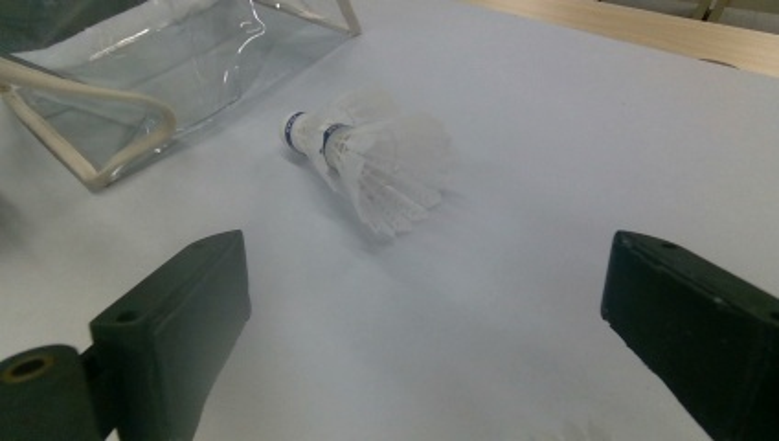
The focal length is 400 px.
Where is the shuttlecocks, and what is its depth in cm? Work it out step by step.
Pixel: (386, 166)
Edges: (332, 102), (432, 207)
Size in pixels = sqrt((432 - 332)**2 + (207 - 102)**2) = 145 px
Physical size ~ 7.9 cm
Depth = focal length * physical size / size in pixels = 400 * 7.9 / 145 = 21.8 cm
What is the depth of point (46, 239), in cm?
23.9
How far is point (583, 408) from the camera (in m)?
0.150
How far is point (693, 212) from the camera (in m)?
0.201
